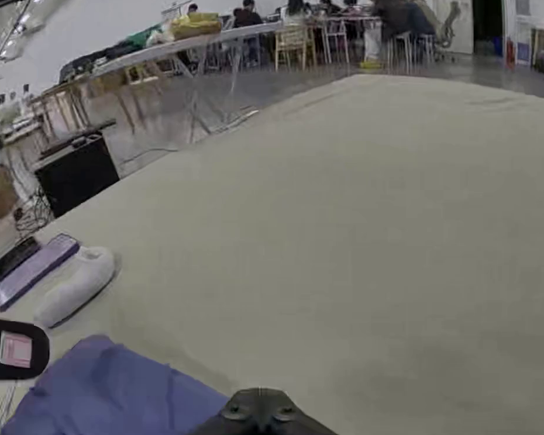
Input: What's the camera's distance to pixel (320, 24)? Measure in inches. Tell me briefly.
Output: The depth of pixel (320, 24) is 184.2 in.
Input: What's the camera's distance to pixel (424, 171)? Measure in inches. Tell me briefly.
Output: The depth of pixel (424, 171) is 19.7 in.
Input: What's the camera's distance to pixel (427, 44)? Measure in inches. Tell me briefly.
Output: The depth of pixel (427, 44) is 168.8 in.
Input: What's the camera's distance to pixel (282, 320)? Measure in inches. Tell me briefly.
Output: The depth of pixel (282, 320) is 11.8 in.
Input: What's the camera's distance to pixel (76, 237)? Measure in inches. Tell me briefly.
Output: The depth of pixel (76, 237) is 19.8 in.
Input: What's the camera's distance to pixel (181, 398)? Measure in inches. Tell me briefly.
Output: The depth of pixel (181, 398) is 9.2 in.
